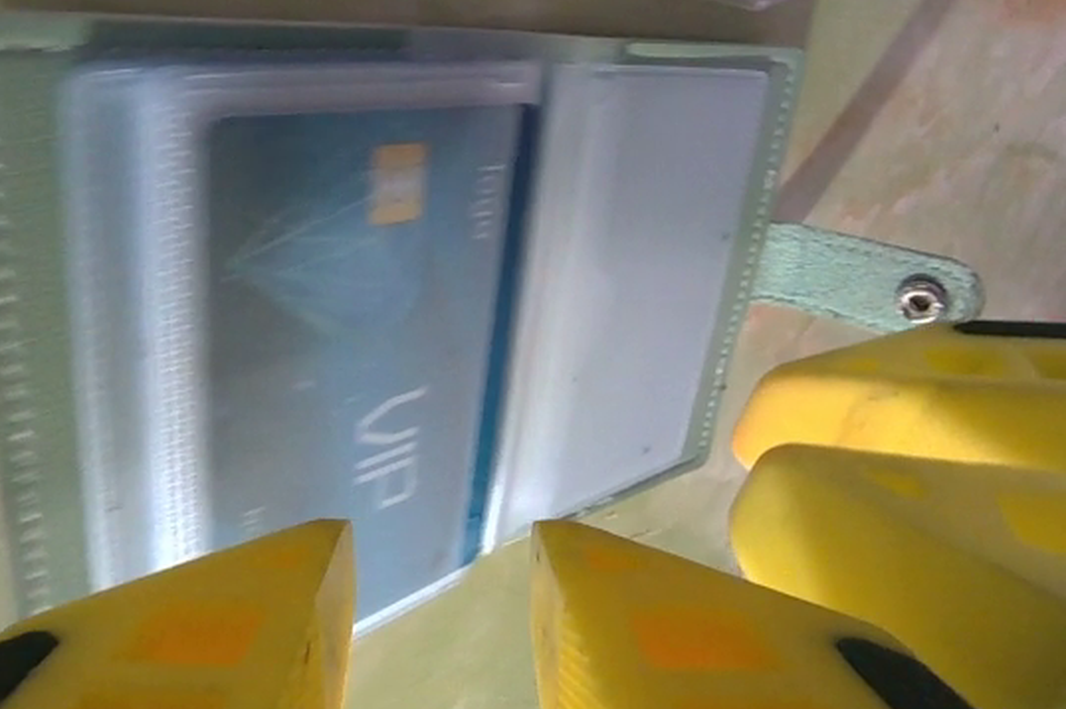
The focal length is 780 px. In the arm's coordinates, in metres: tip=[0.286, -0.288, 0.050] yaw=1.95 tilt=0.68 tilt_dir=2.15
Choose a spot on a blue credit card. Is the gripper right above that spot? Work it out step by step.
Blue credit card: pixel (355, 329)
Spot straight below the gripper: (339, 422)
Offset right in the image ≈ 0.003 m
Offset up in the image ≈ 0.014 m
Image right, in the arm's axes = (cos(yaw), sin(yaw)) = (cos(1.95), sin(1.95)) = (-0.370, 0.929)
Image up, in the arm's axes = (-sin(yaw), cos(yaw)) = (-0.929, -0.370)
Move = offset right × image right + offset up × image up = 0.003 × (-0.370, 0.929) + 0.014 × (-0.929, -0.370) = (-0.014, -0.002) m
New position = tip + move = (0.286, -0.288) + (-0.014, -0.002) = (0.272, -0.290) m
Distance to move = √((-0.014)² + (-0.002)²) = 0.014 m
Lined up (within 0.02 m)? 0.014 < 0.02, so yes
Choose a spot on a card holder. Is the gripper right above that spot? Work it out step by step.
Card holder: pixel (650, 290)
Spot straight below the gripper: (339, 422)
Offset right in the image ≈ 0.075 m
Offset up in the image ≈ 0.000 m
Image right, in the arm's axes = (cos(yaw), sin(yaw)) = (cos(1.95), sin(1.95)) = (-0.370, 0.929)
Image up, in the arm's axes = (-sin(yaw), cos(yaw)) = (-0.929, -0.370)
Move = offset right × image right + offset up × image up = 0.075 × (-0.370, 0.929) + 0.000 × (-0.929, -0.370) = (-0.028, 0.070) m
New position = tip + move = (0.286, -0.288) + (-0.028, 0.070) = (0.258, -0.218) m
Distance to move = √((-0.028)² + 0.070²) = 0.075 m
Lined up (within 0.02 m)? 0.075 ≥ 0.02, so no
